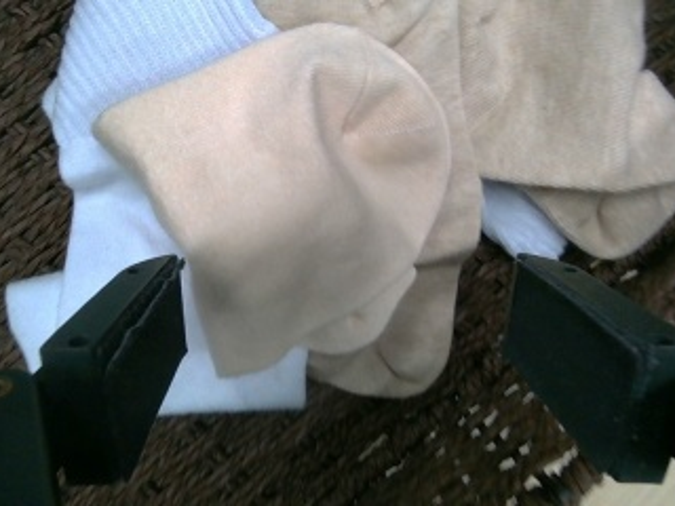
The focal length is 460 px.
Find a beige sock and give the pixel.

(x=319, y=211)

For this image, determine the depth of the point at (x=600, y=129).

About 14.9 cm.

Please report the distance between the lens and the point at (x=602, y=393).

About 7.4 cm.

